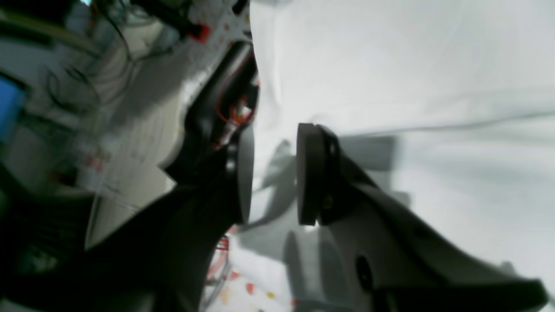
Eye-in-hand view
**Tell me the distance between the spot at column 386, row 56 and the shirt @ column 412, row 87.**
35 mm

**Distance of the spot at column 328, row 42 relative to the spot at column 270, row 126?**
91 mm

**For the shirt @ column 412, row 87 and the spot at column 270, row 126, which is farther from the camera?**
the spot at column 270, row 126

